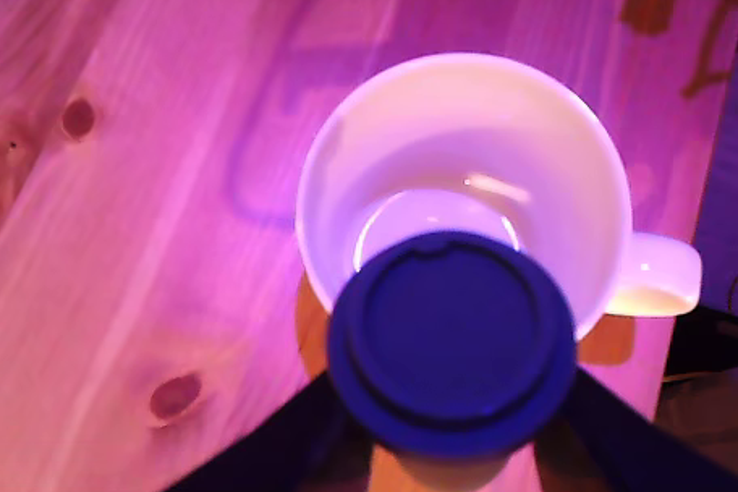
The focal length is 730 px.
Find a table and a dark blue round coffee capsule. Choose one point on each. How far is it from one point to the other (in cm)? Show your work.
Table: pixel (139, 46), depth ≈ 26.8 cm
Dark blue round coffee capsule: pixel (452, 345), depth ≈ 8.6 cm
Gap in the image plane ≈ 12.6 cm
Depth gap = 26.8 - 8.6 = 18.2 cm
Straight-line distance = √(gap in the image plane² + depth gap²) = √(12.6² + 18.2²) = 22.1 cm
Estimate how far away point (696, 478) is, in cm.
8.2
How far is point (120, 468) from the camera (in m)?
0.230
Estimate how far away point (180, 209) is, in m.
0.253
